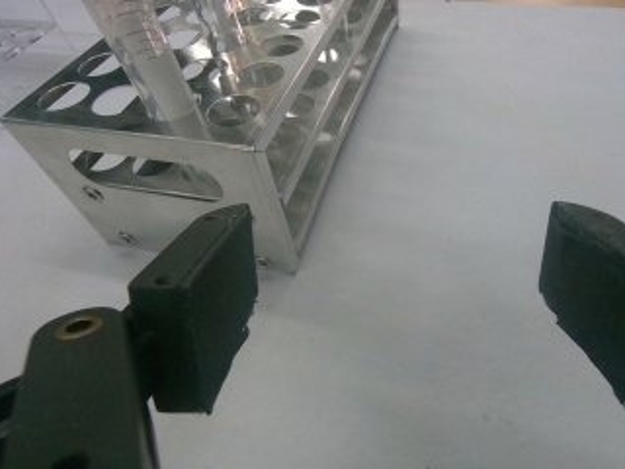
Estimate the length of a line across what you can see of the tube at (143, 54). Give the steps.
Physical size ≈ 1.6 cm
Endpoints: (123, 66), (165, 41)
Size in pixels = sqrt((165 - 123)^2 + (66 - 41)^2) = 49 px
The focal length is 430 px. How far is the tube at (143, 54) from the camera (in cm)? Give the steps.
Depth = focal length * physical size / size in pixels = 430 * 1.6 / 49 = 14.0 cm
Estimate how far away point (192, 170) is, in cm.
16.0
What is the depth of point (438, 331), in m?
0.172
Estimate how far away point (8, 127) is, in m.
0.158
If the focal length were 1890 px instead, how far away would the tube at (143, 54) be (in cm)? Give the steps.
Depth = focal length * physical size / size in pixels = 1890 * 1.6 / 49 = 61.7 cm
